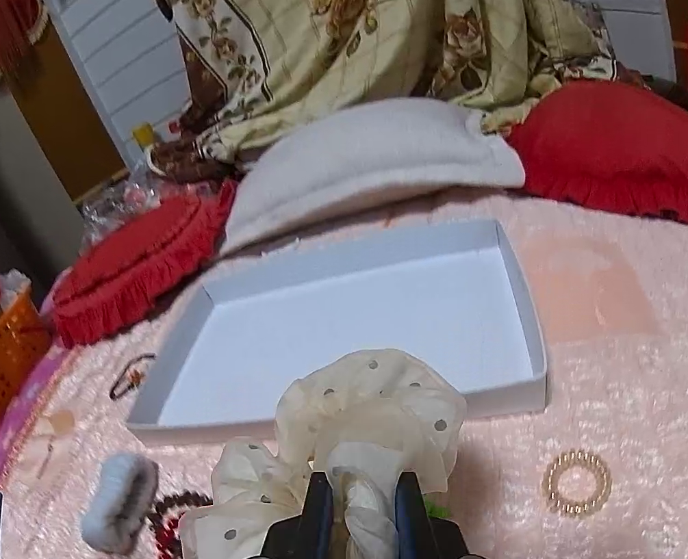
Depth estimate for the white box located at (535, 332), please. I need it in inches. 10.3
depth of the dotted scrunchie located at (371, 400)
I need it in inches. 5.8
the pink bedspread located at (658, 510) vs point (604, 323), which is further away point (604, 323)
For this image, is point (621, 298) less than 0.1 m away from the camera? No.
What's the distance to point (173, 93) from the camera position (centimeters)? 119.6
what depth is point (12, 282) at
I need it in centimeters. 61.7
